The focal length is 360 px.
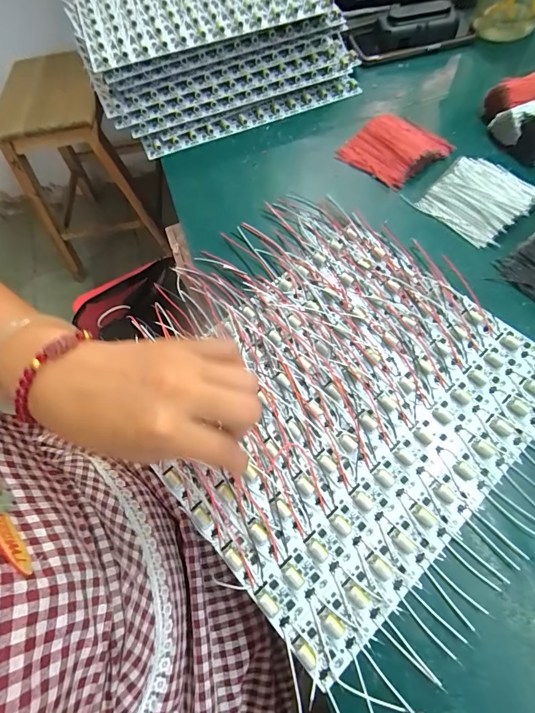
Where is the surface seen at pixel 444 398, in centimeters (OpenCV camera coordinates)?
(14.0, 3.3, 28.0)

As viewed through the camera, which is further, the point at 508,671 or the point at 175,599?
the point at 175,599

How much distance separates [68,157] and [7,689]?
1.53 meters

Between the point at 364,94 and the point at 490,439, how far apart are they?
46.3cm

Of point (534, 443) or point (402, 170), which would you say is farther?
point (402, 170)

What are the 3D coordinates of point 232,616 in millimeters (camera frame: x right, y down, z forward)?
(-31, 233, 317)

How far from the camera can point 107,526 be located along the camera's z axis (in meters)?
0.29

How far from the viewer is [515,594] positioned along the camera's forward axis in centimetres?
21.8

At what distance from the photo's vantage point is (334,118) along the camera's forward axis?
46.5cm

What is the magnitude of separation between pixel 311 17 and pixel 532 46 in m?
0.32

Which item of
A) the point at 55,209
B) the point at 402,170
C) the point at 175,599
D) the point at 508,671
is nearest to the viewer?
the point at 508,671

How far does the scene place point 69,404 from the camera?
0.647 feet

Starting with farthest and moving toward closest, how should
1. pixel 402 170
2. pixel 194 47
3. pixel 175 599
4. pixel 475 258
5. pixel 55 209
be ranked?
pixel 55 209 > pixel 194 47 > pixel 402 170 > pixel 475 258 > pixel 175 599

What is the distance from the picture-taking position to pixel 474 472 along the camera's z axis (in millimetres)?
253

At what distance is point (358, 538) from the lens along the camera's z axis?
0.793 feet

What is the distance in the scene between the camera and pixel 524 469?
25.1 centimetres

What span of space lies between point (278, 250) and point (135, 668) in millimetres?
363

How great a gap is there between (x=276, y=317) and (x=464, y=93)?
1.605ft

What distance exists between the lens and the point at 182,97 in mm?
452

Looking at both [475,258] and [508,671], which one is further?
[475,258]

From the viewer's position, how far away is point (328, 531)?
0.25 metres

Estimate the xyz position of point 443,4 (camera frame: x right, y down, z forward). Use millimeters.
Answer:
(232, -459, 484)
